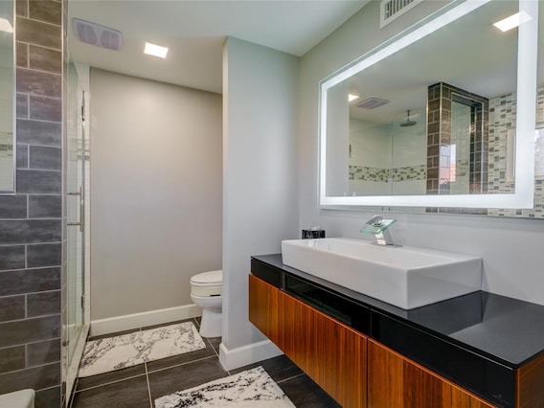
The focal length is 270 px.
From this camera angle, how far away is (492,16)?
1.19m

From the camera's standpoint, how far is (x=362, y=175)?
185 centimetres

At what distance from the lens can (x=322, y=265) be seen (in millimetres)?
1357

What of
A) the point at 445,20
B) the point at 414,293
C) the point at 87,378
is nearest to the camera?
the point at 414,293

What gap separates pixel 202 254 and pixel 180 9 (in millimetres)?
2130

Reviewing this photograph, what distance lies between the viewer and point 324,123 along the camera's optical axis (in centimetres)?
211

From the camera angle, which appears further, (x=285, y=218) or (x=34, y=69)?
(x=285, y=218)

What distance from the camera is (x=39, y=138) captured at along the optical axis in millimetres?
1416

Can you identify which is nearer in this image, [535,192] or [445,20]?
[535,192]

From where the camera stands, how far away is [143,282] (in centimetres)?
262

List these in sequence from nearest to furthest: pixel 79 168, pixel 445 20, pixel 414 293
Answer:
1. pixel 414 293
2. pixel 445 20
3. pixel 79 168

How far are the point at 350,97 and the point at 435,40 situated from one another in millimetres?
596

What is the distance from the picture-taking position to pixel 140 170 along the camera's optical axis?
2600 mm

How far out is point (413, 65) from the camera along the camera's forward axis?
1531 mm

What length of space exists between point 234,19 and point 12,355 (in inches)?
90.2

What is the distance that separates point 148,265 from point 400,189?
7.56 ft

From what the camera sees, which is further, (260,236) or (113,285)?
(113,285)

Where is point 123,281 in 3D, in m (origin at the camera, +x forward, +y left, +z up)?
(2.53, 1.39, -0.72)

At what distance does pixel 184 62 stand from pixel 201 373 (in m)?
2.45

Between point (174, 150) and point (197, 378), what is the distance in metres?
2.00

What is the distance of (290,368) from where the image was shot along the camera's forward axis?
199 centimetres

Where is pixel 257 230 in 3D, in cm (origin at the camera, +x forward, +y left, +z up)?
(210, 12, -20)

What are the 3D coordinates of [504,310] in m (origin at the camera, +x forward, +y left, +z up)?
(0.99, -0.82, -0.38)
